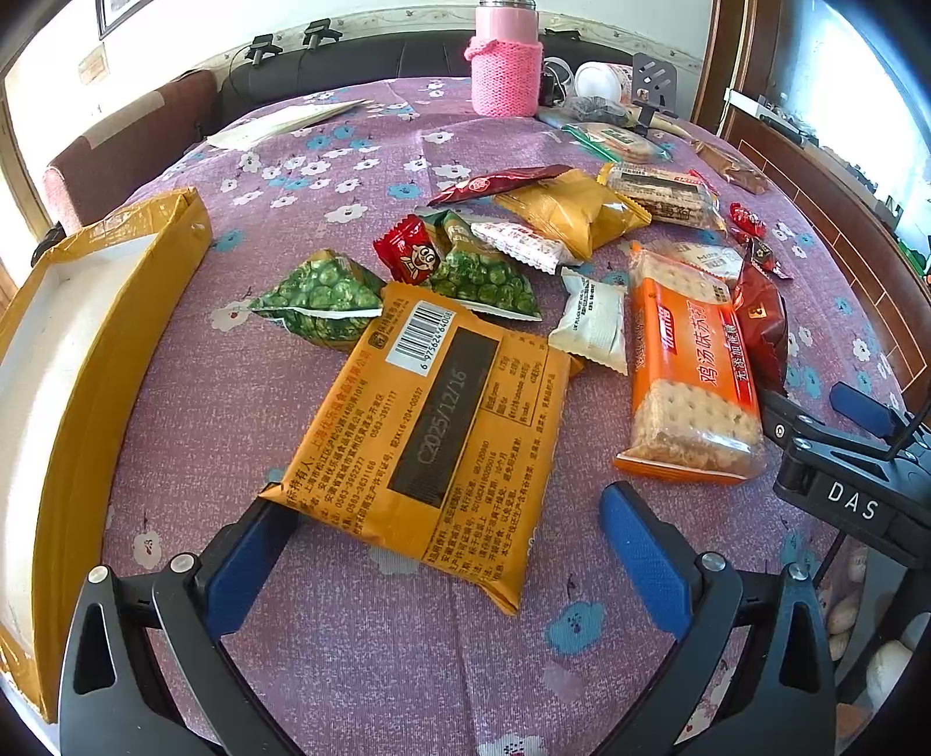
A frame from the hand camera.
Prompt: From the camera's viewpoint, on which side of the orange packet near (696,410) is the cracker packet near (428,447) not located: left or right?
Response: right

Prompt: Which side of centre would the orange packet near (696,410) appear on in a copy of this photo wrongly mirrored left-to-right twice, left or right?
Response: right

